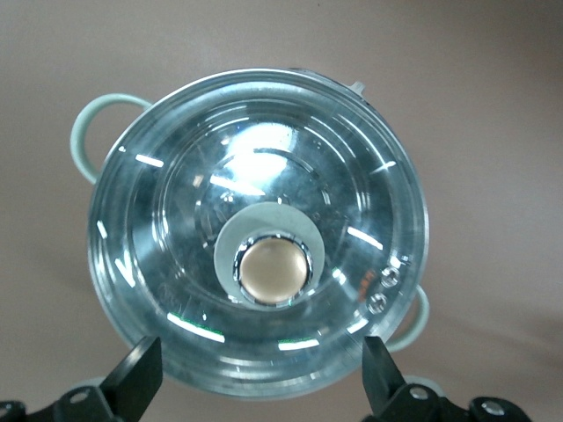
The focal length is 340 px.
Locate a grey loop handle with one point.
80,128
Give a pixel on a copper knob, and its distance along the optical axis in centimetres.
272,270, 19.1 centimetres
